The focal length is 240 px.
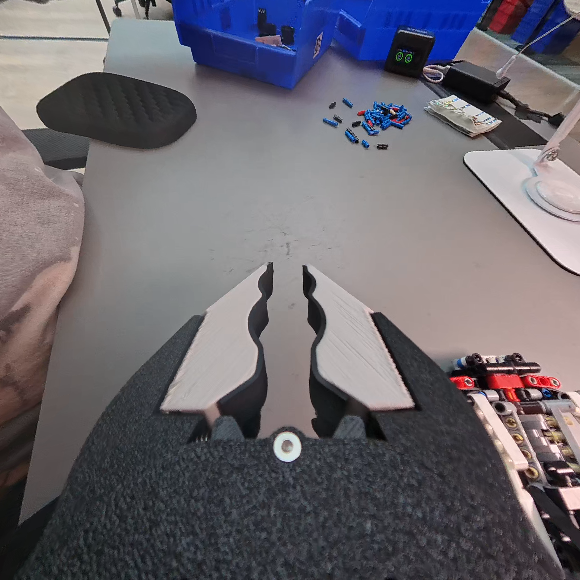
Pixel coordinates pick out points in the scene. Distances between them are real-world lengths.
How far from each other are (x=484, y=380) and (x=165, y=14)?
3799 millimetres

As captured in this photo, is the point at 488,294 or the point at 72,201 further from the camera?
the point at 488,294

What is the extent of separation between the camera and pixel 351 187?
0.300 meters

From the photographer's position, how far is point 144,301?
0.199m

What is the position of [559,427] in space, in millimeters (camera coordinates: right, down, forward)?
(164, 84, 148)

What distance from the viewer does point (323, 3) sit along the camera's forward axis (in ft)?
1.259

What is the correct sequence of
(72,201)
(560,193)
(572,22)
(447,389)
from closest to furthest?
1. (447,389)
2. (72,201)
3. (560,193)
4. (572,22)

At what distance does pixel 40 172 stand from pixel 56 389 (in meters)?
0.183

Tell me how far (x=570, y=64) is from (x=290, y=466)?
5338 millimetres

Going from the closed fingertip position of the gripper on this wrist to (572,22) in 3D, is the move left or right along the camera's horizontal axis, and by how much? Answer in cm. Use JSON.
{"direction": "right", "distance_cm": 336.9}

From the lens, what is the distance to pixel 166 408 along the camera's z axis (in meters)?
0.063

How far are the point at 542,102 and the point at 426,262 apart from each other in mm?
3546

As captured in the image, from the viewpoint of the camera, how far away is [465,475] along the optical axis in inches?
2.01

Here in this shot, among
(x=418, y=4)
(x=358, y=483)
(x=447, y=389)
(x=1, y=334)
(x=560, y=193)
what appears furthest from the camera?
(x=418, y=4)

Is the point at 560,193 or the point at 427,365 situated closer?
the point at 427,365

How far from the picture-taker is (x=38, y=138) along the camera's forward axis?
370mm

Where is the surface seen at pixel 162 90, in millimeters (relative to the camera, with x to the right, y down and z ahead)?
(-176, -277, 338)

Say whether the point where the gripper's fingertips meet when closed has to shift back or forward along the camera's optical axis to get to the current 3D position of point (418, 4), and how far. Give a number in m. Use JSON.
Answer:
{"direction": "forward", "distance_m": 0.307}

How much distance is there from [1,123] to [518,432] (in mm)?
438

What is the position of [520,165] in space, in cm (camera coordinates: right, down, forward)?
(33.7, -18.2, 35.7)

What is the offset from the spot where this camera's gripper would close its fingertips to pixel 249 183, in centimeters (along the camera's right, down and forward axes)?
(-4.8, -11.0, 13.3)

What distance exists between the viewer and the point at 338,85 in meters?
0.446

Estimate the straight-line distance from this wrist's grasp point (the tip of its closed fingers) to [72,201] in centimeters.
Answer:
20.9

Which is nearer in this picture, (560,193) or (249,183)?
(249,183)

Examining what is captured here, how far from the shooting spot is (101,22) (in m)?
2.204

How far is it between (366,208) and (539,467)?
249 mm

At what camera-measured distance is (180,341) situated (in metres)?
0.083
